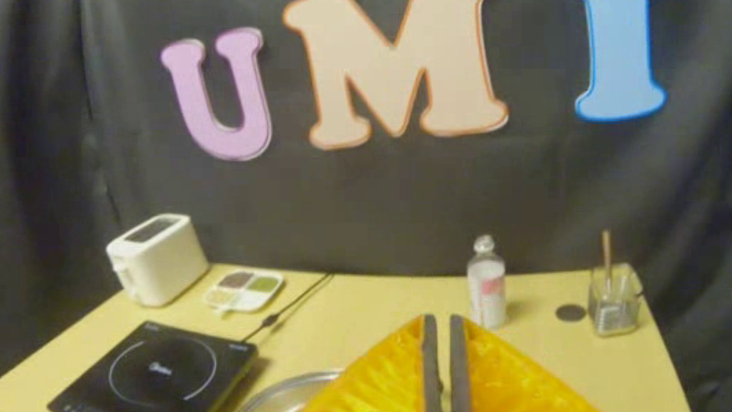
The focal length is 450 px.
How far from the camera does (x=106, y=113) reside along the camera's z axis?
882 millimetres

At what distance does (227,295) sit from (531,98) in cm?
76.2

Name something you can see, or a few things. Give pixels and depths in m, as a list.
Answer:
- cooktop (154, 390): 0.589 m

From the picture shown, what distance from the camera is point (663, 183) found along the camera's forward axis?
2.157 feet

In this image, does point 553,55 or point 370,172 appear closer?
point 553,55

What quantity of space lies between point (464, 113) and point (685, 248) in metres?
0.540

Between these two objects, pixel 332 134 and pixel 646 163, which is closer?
pixel 646 163

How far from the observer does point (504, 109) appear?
69.5cm

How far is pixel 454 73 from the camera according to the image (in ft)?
2.258

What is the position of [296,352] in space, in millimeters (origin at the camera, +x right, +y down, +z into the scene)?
(-130, 297, 745)

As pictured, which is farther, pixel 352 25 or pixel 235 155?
pixel 235 155

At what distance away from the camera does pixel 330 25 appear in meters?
0.704

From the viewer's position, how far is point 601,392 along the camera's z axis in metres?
0.520

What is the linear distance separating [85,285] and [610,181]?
1.259 meters

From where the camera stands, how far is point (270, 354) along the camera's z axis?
29.16 inches

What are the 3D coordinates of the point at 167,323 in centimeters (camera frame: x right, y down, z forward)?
(-43.0, 29.7, 85.2)

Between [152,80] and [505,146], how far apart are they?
0.735 meters

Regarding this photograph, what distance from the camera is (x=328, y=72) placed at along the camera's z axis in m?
0.750
